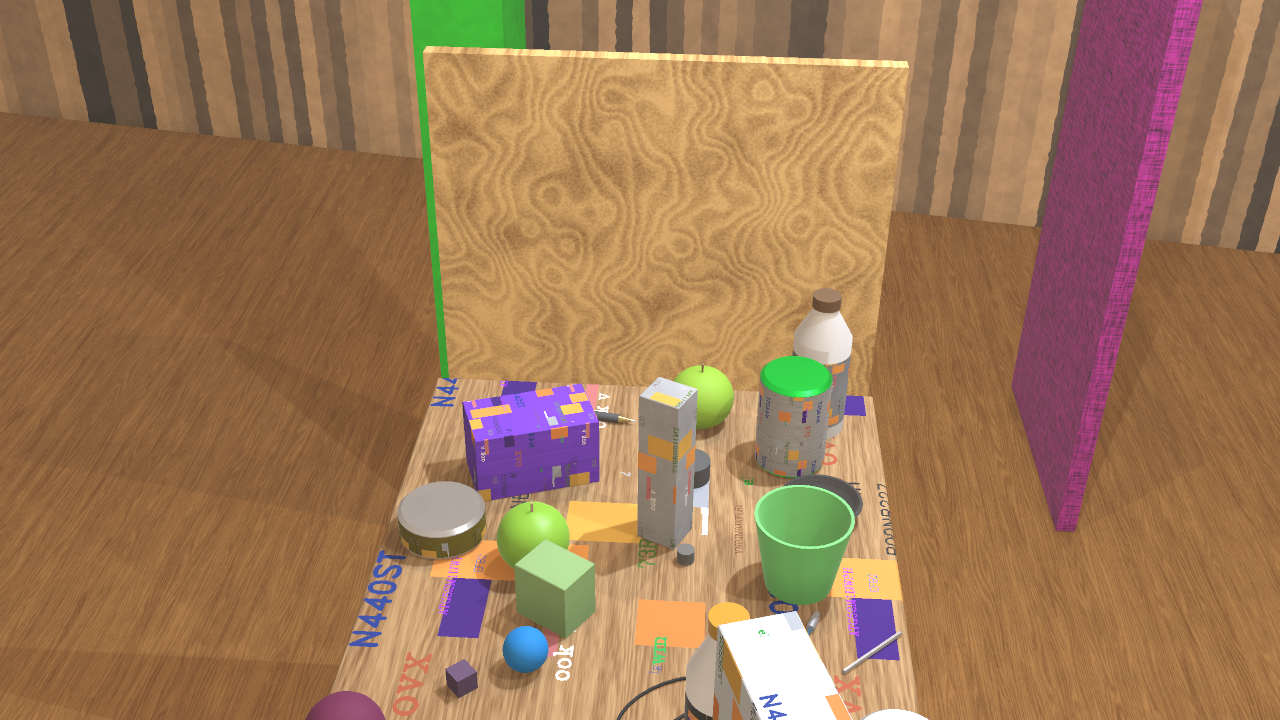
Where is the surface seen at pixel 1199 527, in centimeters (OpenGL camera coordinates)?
(114.8, -34.4, -274.8)

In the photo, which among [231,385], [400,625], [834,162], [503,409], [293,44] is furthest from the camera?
[293,44]

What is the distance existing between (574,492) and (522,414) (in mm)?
98

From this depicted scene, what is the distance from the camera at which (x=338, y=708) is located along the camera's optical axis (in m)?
1.04

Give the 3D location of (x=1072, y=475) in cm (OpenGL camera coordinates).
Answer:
(85.6, -22.9, -265.2)

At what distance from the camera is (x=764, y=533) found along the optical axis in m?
1.21

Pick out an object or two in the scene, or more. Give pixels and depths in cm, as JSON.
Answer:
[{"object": "cap", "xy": [685, 554], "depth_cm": 128.1}, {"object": "can", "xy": [792, 416], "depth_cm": 135.7}]

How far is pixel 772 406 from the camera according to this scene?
1.36 meters

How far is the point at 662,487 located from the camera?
1.27m

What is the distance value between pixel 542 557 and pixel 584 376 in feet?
1.60

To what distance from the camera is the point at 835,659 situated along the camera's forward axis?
46.69 inches

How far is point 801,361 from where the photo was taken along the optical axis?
1392 millimetres

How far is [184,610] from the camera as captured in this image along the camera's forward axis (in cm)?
251.4

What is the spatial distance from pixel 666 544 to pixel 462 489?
0.686 feet

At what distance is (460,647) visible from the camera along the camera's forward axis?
3.916ft

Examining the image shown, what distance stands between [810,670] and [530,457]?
52.8 centimetres

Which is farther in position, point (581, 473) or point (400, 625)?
point (581, 473)

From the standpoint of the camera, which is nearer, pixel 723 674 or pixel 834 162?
pixel 723 674
